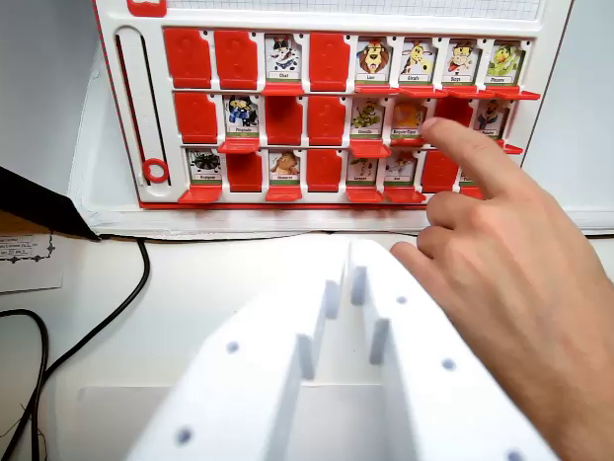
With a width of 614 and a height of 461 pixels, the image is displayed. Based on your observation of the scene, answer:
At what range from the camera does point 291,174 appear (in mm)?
282

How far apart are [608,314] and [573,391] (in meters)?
0.04

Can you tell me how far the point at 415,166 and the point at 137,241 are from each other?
24.2cm

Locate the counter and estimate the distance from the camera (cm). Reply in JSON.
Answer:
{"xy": [220, 277], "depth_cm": 28.9}

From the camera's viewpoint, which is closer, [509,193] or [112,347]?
[509,193]

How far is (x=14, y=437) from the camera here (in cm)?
23.8

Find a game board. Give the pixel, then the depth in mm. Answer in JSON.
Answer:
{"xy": [139, 110], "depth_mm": 244}

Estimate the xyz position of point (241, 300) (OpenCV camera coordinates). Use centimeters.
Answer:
(-5.4, 5.8, 28.4)

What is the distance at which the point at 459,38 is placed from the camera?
0.23 m

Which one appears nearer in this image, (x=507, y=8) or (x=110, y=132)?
(x=507, y=8)

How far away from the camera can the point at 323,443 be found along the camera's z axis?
0.25 meters

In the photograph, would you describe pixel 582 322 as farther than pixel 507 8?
No

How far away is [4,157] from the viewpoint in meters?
0.21

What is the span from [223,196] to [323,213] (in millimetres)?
85

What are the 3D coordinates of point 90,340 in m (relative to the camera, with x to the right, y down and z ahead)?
(-0.165, 0.084, 0.268)

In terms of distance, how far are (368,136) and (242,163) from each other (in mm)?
102

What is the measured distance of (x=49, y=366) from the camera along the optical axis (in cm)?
25.9

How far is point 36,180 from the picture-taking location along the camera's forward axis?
236 mm

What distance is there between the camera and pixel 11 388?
252mm
